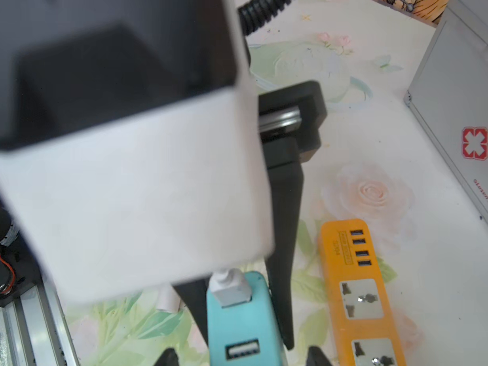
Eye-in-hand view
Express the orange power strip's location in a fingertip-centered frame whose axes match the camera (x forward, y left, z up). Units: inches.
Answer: (5.4, -4.4, -2.4)
